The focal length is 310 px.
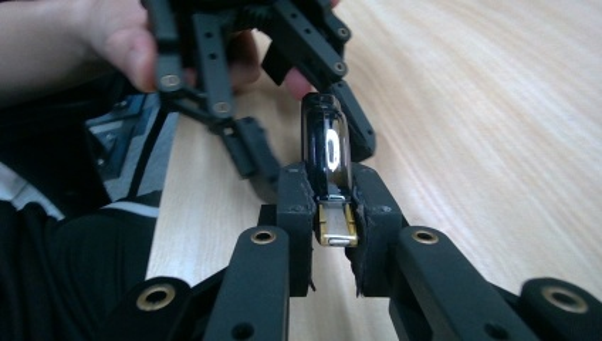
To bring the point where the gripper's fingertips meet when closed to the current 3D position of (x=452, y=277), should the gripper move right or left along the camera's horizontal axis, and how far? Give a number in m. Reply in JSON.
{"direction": "right", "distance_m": 0.019}

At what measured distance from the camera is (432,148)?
16.5 centimetres

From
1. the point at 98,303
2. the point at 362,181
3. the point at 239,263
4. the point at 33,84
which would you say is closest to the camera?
the point at 239,263

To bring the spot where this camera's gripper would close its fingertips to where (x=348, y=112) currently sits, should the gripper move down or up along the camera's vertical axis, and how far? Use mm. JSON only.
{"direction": "up", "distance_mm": 34}

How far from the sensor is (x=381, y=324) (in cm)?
11.4

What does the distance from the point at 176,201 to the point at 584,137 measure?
214mm

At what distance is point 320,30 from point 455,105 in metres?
0.092

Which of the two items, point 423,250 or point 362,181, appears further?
point 362,181

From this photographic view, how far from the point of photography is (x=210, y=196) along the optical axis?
0.168m

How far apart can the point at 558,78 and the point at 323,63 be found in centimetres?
14.9

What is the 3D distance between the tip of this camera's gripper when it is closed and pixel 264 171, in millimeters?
27

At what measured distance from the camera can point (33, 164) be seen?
1.016ft

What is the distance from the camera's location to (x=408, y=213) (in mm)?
142

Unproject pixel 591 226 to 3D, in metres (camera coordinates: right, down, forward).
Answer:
(0.118, 0.023, 0.125)

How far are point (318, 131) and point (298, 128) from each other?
96 mm

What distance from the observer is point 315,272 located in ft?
0.432

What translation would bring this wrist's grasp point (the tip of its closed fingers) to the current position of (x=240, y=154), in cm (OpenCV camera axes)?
(-3.4, -1.3, 2.0)

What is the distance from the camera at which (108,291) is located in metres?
0.217

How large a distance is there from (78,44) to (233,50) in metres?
0.114

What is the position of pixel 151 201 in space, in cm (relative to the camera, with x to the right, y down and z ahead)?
(-13.3, 2.8, 27.5)

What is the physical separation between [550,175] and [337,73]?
4.36 inches

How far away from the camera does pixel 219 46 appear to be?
0.130 metres

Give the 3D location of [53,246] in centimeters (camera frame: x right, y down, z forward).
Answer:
(-19.9, 6.1, 24.6)

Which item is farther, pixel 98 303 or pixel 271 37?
pixel 98 303

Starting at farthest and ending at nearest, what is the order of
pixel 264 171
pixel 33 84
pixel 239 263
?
pixel 33 84, pixel 264 171, pixel 239 263

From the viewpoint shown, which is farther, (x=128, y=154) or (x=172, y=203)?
(x=128, y=154)

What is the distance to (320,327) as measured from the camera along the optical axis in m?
0.117
